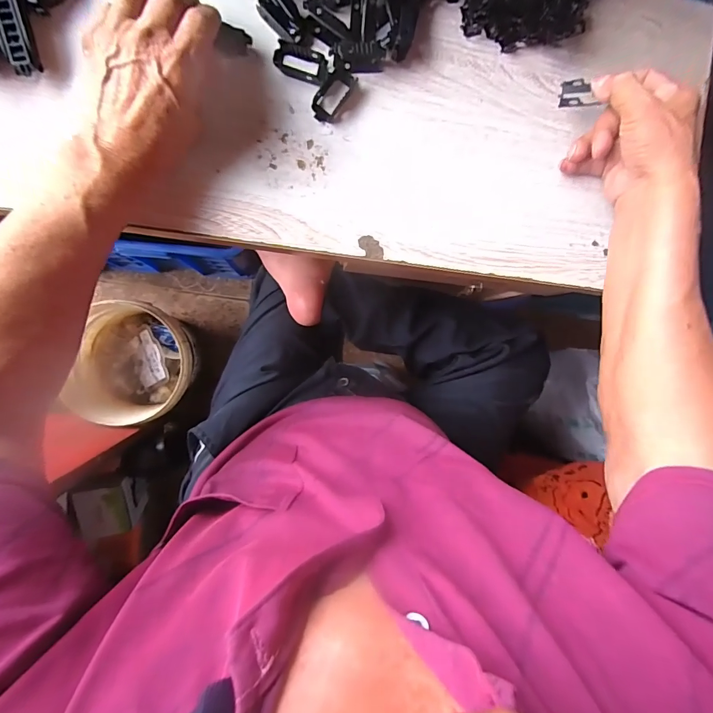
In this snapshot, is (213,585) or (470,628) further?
(213,585)

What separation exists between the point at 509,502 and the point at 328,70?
39.8 centimetres

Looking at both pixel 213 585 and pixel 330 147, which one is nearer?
pixel 213 585

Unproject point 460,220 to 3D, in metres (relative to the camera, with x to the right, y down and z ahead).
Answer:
(0.101, -0.132, 0.380)

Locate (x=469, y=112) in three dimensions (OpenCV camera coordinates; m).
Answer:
(0.110, -0.237, 0.379)

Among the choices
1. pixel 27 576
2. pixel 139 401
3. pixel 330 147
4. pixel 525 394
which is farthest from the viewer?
pixel 139 401

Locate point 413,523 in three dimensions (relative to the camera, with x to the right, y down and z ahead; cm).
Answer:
(3.8, 11.1, 26.1)

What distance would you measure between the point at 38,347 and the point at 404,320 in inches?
16.68

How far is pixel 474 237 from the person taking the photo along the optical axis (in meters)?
0.383

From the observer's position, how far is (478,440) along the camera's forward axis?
584 millimetres

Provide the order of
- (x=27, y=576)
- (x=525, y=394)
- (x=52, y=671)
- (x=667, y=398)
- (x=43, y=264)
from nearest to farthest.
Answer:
(x=52, y=671), (x=27, y=576), (x=43, y=264), (x=667, y=398), (x=525, y=394)

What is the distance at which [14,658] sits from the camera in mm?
176

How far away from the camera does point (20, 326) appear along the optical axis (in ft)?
0.842

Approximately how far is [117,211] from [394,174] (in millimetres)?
237

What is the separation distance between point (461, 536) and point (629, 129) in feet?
1.164

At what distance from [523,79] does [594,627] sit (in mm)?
457

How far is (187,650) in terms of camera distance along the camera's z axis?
0.184 m

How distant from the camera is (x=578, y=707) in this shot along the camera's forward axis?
0.163 meters

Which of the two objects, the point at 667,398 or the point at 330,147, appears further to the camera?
the point at 330,147

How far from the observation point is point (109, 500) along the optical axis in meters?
0.851

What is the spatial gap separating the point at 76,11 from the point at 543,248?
1.528 ft

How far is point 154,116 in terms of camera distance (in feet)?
0.936

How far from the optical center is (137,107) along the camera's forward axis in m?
0.281
